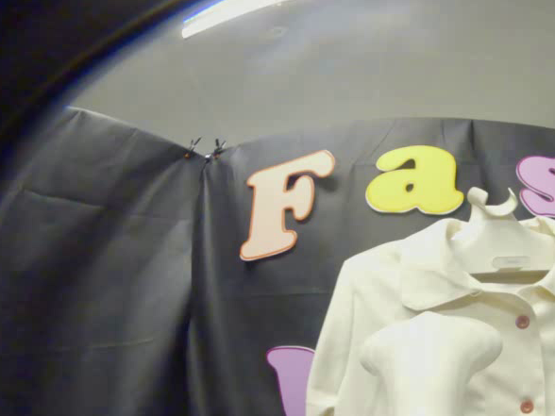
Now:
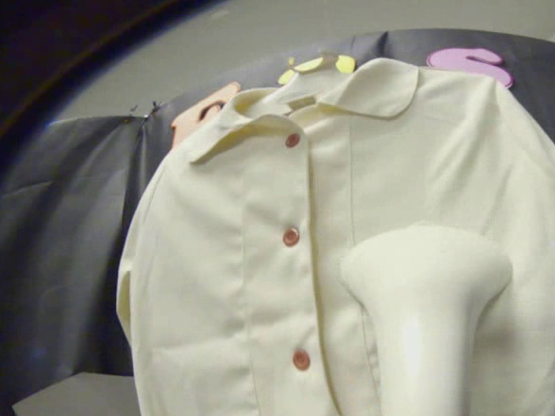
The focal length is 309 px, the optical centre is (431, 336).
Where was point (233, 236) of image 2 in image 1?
[485, 391]
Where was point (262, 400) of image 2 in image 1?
out of view
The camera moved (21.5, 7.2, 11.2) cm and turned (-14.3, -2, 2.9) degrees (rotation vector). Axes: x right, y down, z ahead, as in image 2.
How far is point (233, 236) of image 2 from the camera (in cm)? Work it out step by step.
Match in image 1: (485, 391)
Lens distortion: too large to triangulate
Depth by eye ≈ 18.8 cm
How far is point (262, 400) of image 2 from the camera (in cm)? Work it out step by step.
Match in image 1: out of view, so can't triangulate
Depth by eye ≈ 20.5 cm
